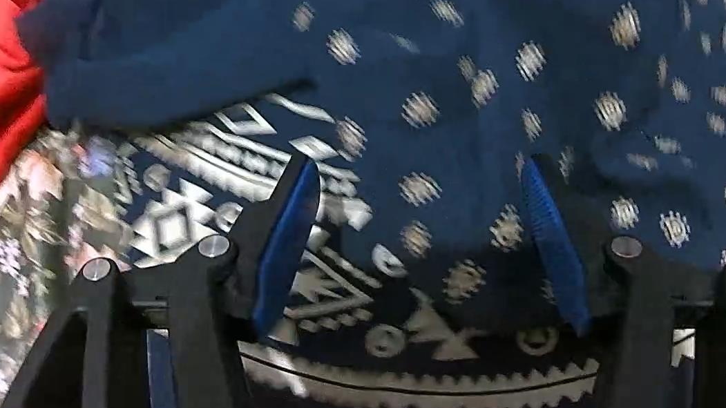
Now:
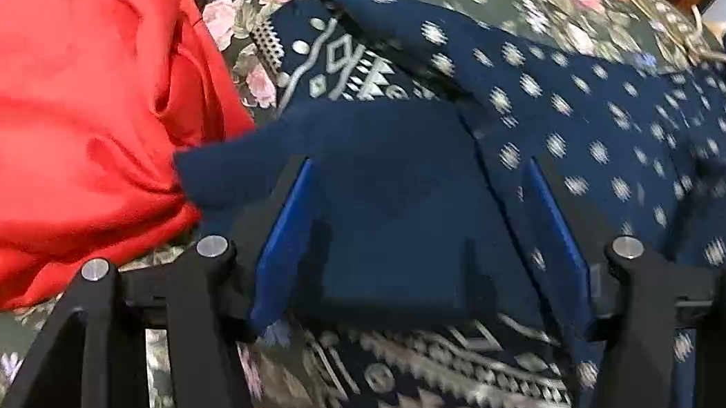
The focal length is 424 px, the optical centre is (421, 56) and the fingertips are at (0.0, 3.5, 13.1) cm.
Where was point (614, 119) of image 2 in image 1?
out of view
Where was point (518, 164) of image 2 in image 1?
out of view
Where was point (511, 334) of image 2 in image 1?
[286, 116]
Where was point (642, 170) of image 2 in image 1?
out of view
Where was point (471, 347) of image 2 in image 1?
[239, 131]
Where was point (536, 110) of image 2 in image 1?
out of view
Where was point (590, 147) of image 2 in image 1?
out of view
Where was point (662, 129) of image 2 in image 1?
out of view
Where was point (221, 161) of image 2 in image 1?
[46, 14]
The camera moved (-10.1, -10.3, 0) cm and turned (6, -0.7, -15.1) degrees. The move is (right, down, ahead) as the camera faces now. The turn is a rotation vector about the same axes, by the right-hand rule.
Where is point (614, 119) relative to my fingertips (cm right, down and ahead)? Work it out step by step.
Same point in image 1: out of view, so can't triangulate
Estimated depth ≈ 24.3 cm
Right of the camera ≈ 12.0 cm
Down from the camera ≈ 3.9 cm
Offset = (right, down, depth) - fingertips = (12.0, 3.9, 24.3) - (0.0, 3.5, 13.1) = (12.0, 0.4, 11.2) cm
Would the fingertips close on that exact spot? no
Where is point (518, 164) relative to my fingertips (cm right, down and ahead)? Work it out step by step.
Same point in image 1: out of view, so can't triangulate
Estimated depth ≈ 21.3 cm
Right of the camera ≈ 5.1 cm
Down from the camera ≈ 5.7 cm
Offset = (right, down, depth) - fingertips = (5.1, 5.7, 21.3) - (0.0, 3.5, 13.1) = (5.1, 2.2, 8.2) cm
Would the fingertips close on that exact spot? no
